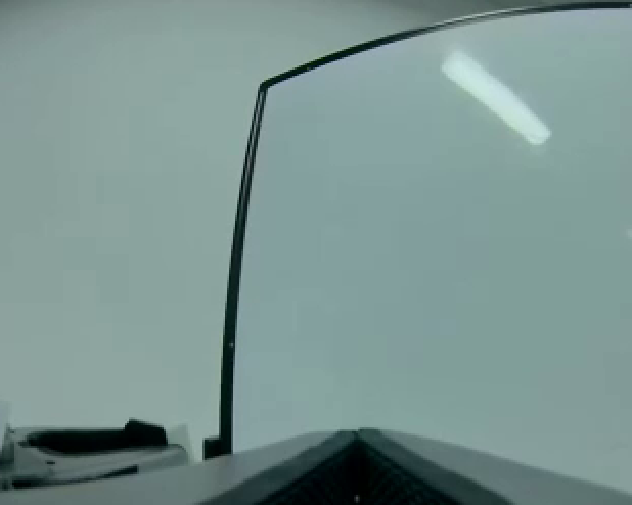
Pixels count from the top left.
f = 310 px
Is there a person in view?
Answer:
No, nobody is in view.
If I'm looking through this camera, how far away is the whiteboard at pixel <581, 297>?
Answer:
It's 21.2 cm away.
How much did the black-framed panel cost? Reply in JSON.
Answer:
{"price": null, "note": "can't tell from the photo"}
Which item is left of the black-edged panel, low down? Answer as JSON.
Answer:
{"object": "grey and black item", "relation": "left of", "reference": "black-edged panel"}
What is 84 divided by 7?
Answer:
It's 12.
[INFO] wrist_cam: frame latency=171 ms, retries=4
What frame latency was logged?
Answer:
171 ms
